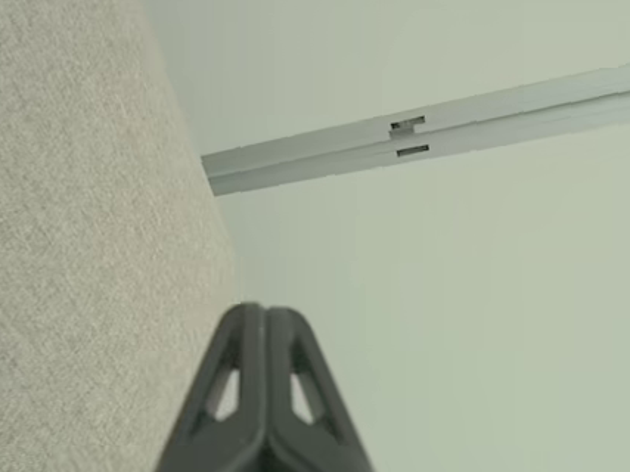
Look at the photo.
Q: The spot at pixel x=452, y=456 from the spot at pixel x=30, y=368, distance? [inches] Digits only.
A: 37.0
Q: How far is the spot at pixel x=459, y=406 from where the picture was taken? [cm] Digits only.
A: 99.4
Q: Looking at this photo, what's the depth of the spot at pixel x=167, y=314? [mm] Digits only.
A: 305
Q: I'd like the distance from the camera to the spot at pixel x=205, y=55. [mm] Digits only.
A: 724
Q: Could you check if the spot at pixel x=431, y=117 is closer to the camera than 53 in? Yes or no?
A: Yes.
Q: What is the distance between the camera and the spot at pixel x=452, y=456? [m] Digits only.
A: 1.055
